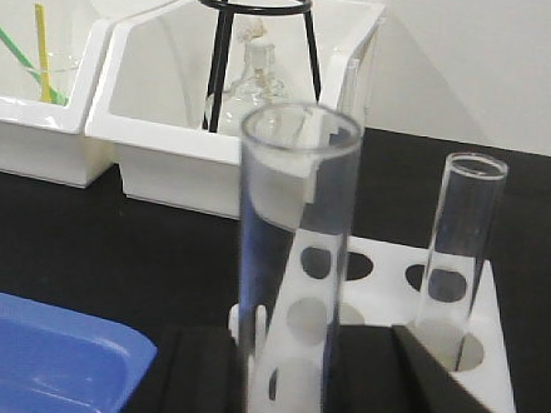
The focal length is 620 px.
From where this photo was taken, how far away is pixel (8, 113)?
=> approx. 15.9 in
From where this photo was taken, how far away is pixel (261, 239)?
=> approx. 3.9 in
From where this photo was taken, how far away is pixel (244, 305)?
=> approx. 4.3 in
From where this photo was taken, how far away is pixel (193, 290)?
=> approx. 13.6 in
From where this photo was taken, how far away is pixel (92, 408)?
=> approx. 10.2 in
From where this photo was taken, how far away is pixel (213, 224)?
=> approx. 16.2 in
